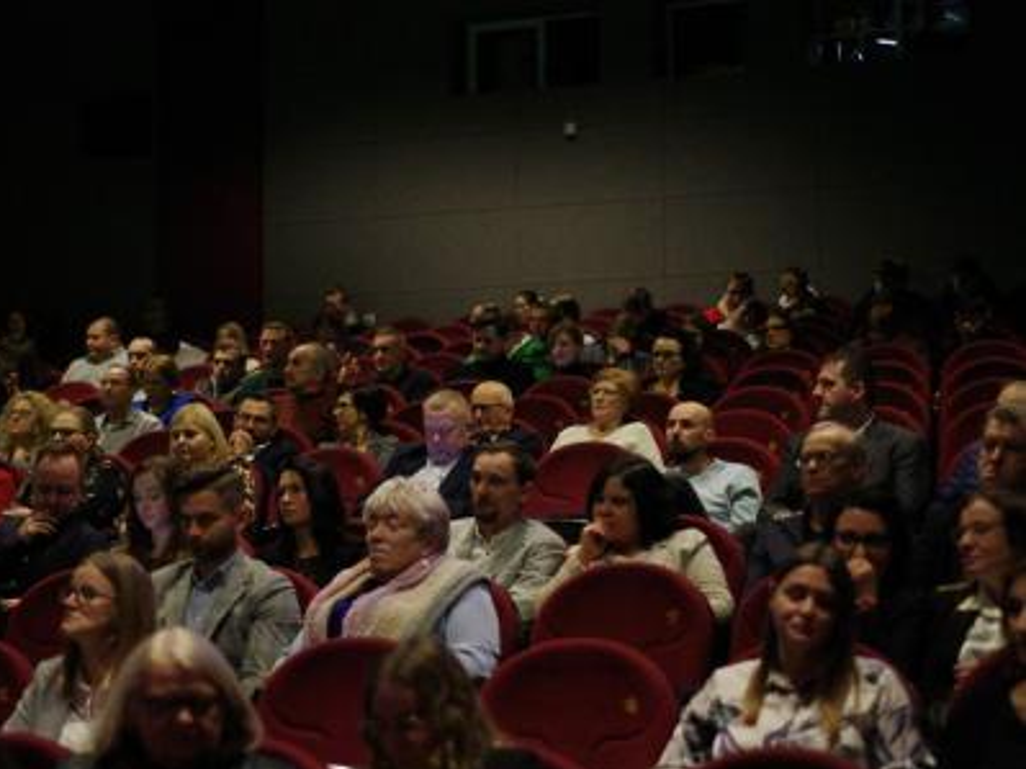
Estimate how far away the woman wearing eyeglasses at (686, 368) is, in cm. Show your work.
Edges: (645, 386), (718, 386)
Actual size ≈ 29.8 cm
Apparent size = 718 − 645 = 73 px
Focal length ≈ 1860 px
Distance = focal length × actual size ÷ apparent size = 1860 × 29.8 ÷ 73 = 759.3 cm
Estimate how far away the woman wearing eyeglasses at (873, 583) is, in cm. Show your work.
Edges: (859, 493), (908, 675)
Actual size ≈ 39.8 cm
Apparent size = √((908 − 859)² + (675 − 493)²) = 188 px
Distance = focal length × actual size ÷ apparent size = 1860 × 39.8 ÷ 188 = 393.8 cm
